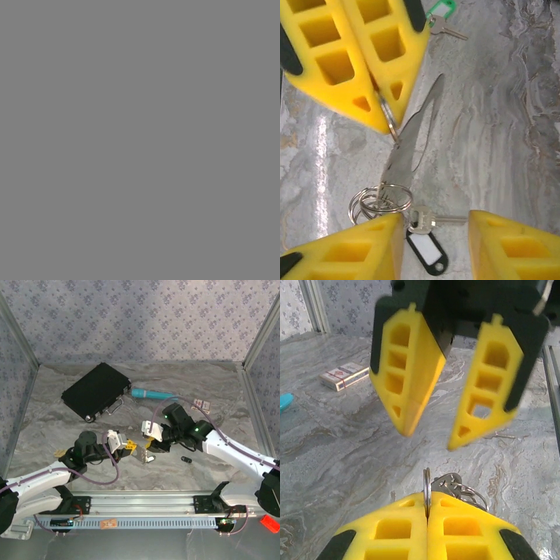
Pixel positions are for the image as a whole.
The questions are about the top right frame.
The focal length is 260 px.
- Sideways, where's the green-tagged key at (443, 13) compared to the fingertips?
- Right: 1.2 centimeters.
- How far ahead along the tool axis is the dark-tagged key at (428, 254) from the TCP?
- Approx. 9.0 centimeters.
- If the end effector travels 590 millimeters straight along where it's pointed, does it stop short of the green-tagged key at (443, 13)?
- No.
